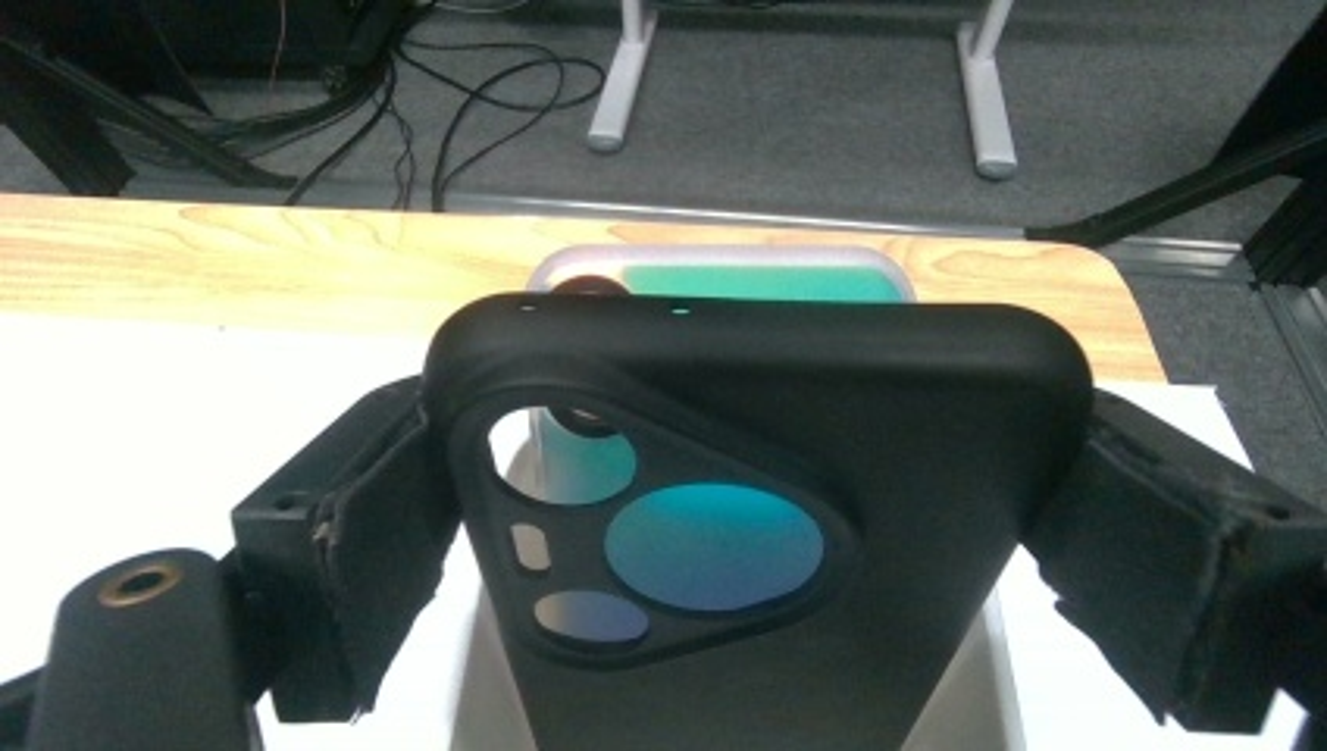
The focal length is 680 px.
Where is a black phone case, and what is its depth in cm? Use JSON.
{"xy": [896, 414], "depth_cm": 7.5}
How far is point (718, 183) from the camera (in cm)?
129.9
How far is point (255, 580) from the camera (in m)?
0.066
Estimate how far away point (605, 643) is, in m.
0.100
